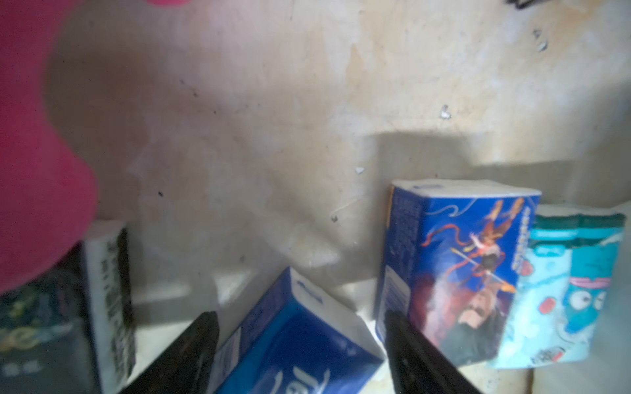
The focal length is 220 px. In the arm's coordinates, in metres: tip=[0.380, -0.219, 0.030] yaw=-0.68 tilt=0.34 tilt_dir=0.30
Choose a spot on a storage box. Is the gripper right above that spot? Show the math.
Storage box: at (458, 225)
Going straight down, the gripper lands at: (306, 322)
Offset right in the image: about 0.052 m
Offset up in the image: about 0.044 m
Image right, in the arm's axes = (cos(yaw), sin(yaw)) = (cos(-0.68), sin(-0.68)) = (0.778, -0.629)
Image up, in the arm's axes = (-sin(yaw), cos(yaw)) = (0.629, 0.778)
Move = offset right * image right + offset up * image up = 0.052 * (0.778, -0.629) + 0.044 * (0.629, 0.778) = (0.068, 0.002) m
Target = tip + move = (0.380, -0.219) + (0.068, 0.002) = (0.448, -0.217) m
Length of the move = sqrt(0.068^2 + 0.002^2) = 0.068 m
Lined up (within 0.02 m)? 0.068 >= 0.02, so no
